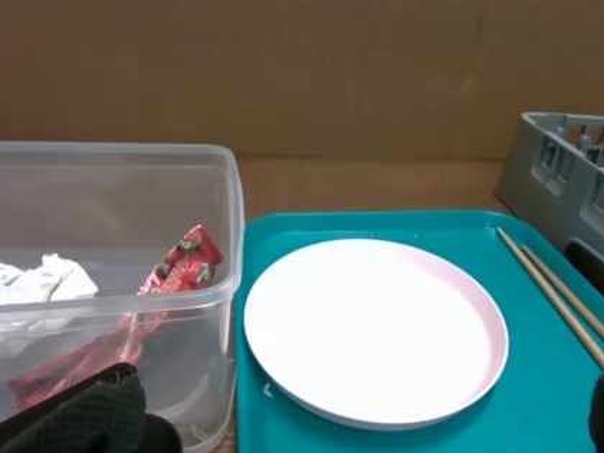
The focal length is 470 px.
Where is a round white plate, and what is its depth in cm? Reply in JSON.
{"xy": [376, 324], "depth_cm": 34.8}
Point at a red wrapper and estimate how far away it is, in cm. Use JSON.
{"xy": [184, 272], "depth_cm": 29.4}
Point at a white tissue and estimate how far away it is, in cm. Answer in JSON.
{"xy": [59, 281], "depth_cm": 30.0}
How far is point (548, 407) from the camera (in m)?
0.304
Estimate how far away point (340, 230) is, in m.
0.460
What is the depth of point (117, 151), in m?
0.333
